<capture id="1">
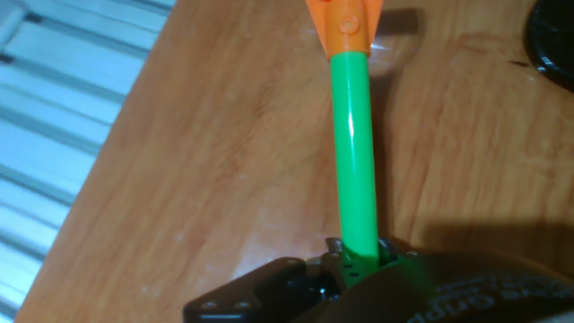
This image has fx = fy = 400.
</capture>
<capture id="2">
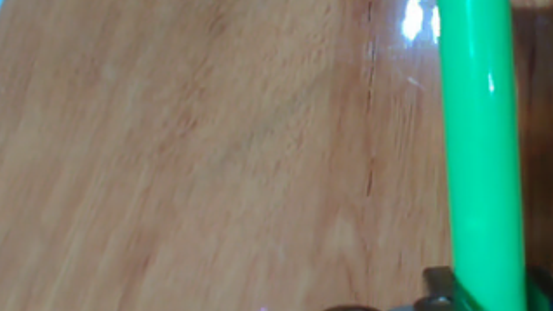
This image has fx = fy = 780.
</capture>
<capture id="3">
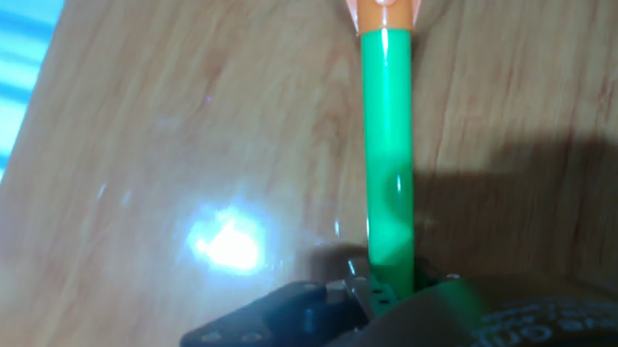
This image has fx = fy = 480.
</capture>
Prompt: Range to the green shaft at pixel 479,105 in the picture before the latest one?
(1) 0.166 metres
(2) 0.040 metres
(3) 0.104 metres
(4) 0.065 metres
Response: (1)

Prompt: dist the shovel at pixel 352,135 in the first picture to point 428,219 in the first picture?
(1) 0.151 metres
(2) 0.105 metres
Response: (1)

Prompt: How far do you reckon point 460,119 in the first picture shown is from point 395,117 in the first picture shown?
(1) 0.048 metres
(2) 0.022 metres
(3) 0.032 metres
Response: (1)

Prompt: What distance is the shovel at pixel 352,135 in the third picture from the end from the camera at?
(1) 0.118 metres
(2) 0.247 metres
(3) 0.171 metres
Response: (3)

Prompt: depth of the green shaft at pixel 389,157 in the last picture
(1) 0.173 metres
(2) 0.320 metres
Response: (1)

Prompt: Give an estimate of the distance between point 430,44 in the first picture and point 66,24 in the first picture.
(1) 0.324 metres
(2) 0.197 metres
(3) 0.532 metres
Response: (1)

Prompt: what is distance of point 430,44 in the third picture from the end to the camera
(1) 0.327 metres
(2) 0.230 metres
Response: (1)

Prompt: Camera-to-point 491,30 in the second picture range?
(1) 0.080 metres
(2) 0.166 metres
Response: (2)

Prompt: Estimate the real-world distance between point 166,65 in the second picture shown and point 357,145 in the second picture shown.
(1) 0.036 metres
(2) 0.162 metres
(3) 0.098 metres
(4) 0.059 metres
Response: (3)

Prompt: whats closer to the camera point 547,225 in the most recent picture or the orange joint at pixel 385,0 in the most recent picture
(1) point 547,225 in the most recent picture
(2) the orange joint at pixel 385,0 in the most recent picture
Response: (2)

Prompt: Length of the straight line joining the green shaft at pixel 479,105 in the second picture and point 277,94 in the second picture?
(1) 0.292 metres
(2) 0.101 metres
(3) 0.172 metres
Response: (3)

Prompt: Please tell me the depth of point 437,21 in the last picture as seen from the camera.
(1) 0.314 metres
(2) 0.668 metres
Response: (1)

